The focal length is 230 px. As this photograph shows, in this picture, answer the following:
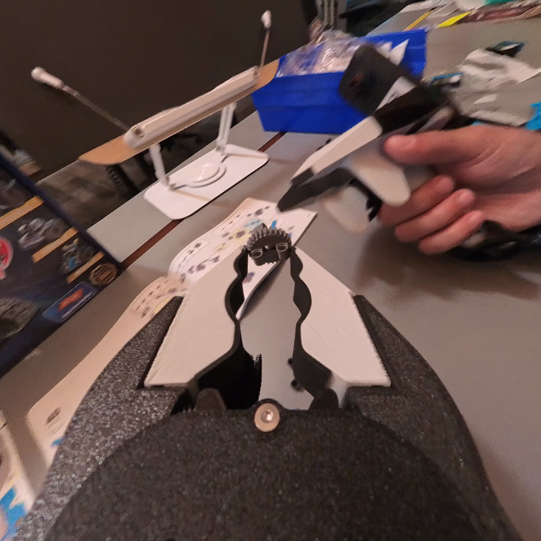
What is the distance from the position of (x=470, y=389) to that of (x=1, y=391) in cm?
44.6

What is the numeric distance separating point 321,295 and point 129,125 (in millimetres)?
315

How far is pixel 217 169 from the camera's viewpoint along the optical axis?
1.447 feet

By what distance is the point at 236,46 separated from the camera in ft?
1.03

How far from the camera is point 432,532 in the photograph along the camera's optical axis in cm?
3.7

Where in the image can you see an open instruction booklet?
(204, 263)

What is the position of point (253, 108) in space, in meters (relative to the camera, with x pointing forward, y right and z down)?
(2.625, -0.197, -1.872)

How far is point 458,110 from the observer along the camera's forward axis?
0.19 m

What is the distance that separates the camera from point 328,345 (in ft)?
0.24

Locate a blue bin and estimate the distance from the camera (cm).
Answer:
(307, 96), 42.2 cm

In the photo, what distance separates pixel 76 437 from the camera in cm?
5.1

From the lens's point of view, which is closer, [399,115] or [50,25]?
[399,115]

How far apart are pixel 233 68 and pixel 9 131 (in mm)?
269

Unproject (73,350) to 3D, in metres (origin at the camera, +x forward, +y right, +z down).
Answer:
(0.259, -0.224, 0.092)

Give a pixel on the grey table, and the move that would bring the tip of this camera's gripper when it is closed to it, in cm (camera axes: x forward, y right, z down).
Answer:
(409, 307), offset (5.8, 12.9, 4.9)

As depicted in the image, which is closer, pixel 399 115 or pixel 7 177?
pixel 399 115

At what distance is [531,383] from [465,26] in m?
1.13

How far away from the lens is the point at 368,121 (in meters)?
0.14

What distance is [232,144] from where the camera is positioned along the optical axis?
0.53m

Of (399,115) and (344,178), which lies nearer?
(399,115)
